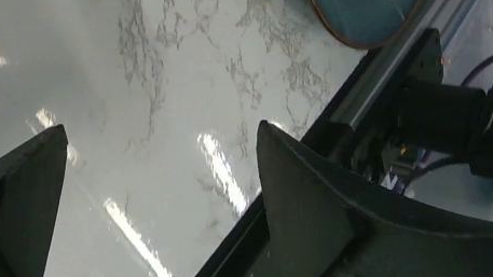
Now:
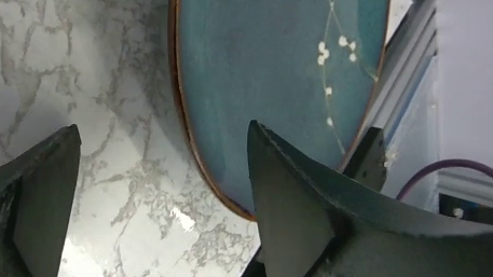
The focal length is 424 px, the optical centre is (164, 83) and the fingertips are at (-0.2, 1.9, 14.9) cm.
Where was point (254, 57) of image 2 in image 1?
out of view
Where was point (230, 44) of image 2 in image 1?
out of view
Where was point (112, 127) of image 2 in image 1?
out of view
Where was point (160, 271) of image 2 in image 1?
[265, 78]
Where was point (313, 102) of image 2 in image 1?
out of view
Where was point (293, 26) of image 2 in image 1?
out of view
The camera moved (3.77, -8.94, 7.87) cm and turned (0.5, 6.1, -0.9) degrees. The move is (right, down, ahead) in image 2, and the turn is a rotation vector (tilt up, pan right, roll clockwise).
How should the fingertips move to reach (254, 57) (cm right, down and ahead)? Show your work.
Same point in image 1: out of view, so can't triangulate
Estimated depth ≈ 21.5 cm
Right of the camera = (x - centre x) · depth / focal length = (254 - 164) · 21.5 / 424 = 4.6 cm
Down from the camera = (y - centre y) · depth / focal length = (57 - 83) · 21.5 / 424 = -1.3 cm
From the fingertips = (right, down, depth) - fingertips = (4.6, -1.3, 21.5) - (-0.2, 1.9, 14.9) = (4.8, -3.2, 6.6) cm
Is that point where the fingertips would close? no
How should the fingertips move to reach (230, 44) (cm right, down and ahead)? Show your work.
Same point in image 1: out of view, so can't triangulate
Estimated depth ≈ 19.7 cm
Right of the camera = (x - centre x) · depth / focal length = (230 - 164) · 19.7 / 424 = 3.1 cm
Down from the camera = (y - centre y) · depth / focal length = (44 - 83) · 19.7 / 424 = -1.8 cm
From the fingertips = (right, down, depth) - fingertips = (3.1, -1.8, 19.7) - (-0.2, 1.9, 14.9) = (3.3, -3.7, 4.8) cm
Is that point where the fingertips would close? no
